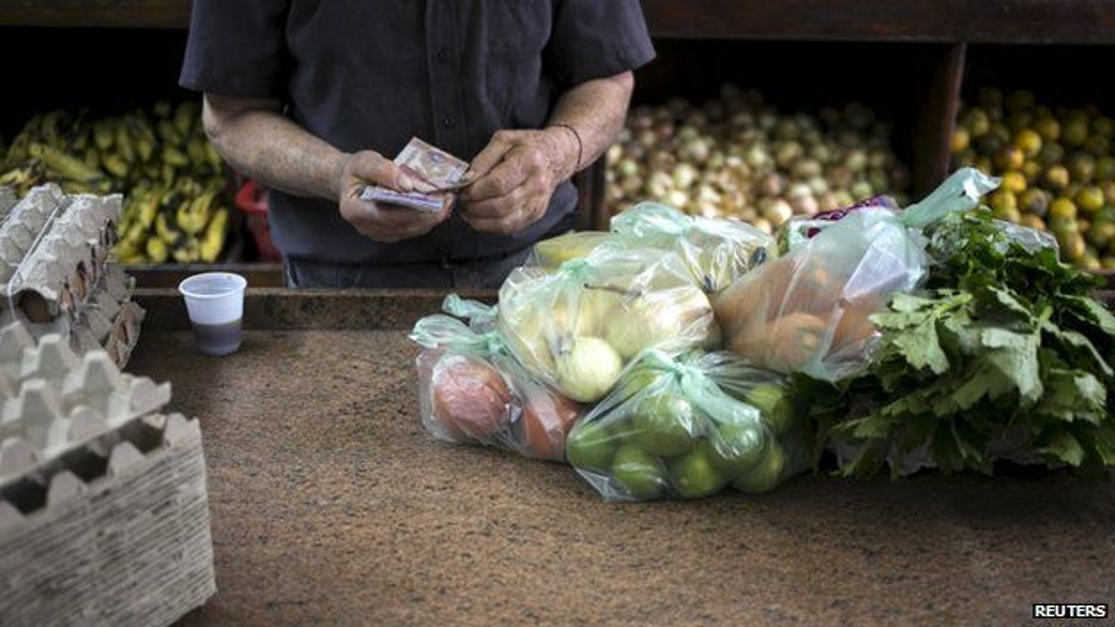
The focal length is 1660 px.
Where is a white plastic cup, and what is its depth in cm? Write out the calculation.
Position in the image: (215, 311)
Edges: (211, 272), (218, 356)
Apparent size = sqrt((218 - 211)**2 + (356 - 272)**2) = 84 px
Physical size ~ 8.2 cm
Distance from the camera = focal length * physical size / apparent size = 1660 * 8.2 / 84 = 162.0 cm
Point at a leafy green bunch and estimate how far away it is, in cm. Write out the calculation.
Position in the image: (983, 361)
Edges: (840, 451), (1101, 283)
Apparent size = sqrt((1101 - 840)**2 + (451 - 283)**2) = 310 px
Physical size ~ 25.1 cm
Distance from the camera = focal length * physical size / apparent size = 1660 * 25.1 / 310 = 134.4 cm
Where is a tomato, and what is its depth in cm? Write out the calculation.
Position in the image: (470, 397)
Edges: (444, 358), (495, 433)
Apparent size = sqrt((495 - 444)**2 + (433 - 358)**2) = 91 px
Physical size ~ 7.9 cm
Distance from the camera = focal length * physical size / apparent size = 1660 * 7.9 / 91 = 144.1 cm
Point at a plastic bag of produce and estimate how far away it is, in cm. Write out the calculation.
Position in the image: (837, 286)
Edges: (740, 354), (994, 179)
Apparent size = sqrt((994 - 740)**2 + (354 - 179)**2) = 308 px
Physical size ~ 26.4 cm
Distance from the camera = focal length * physical size / apparent size = 1660 * 26.4 / 308 = 142.3 cm
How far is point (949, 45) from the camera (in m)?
2.376
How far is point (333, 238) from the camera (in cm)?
187.5
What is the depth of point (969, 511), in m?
1.388
